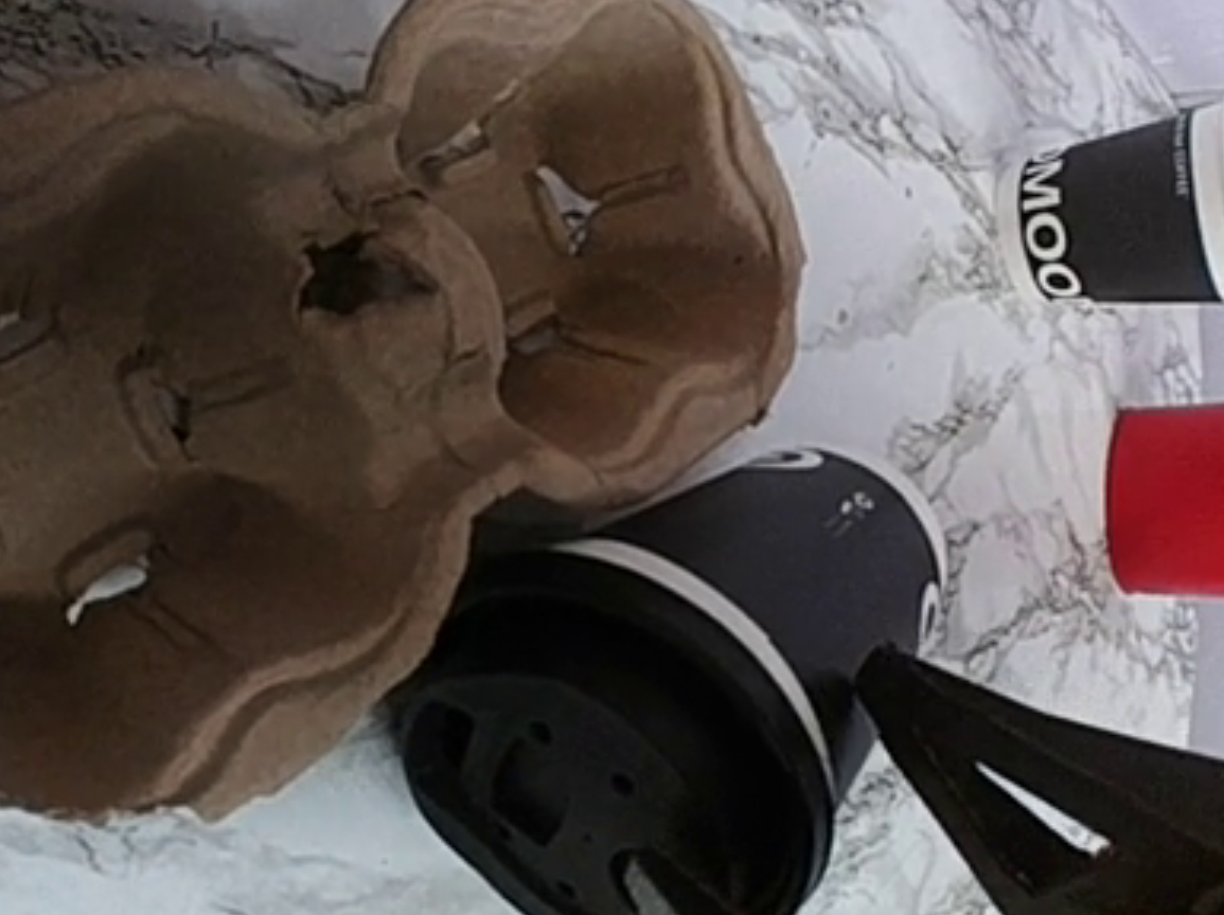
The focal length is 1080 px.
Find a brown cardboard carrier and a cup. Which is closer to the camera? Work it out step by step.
Brown cardboard carrier: pixel (131, 392), depth ≈ 17.9 cm
Cup: pixel (1171, 211), depth ≈ 35.2 cm
Compare the depths: 17.9 < 35.2
Closer: brown cardboard carrier
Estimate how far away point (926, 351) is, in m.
0.37
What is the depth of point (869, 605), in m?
0.21
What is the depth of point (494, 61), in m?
0.19
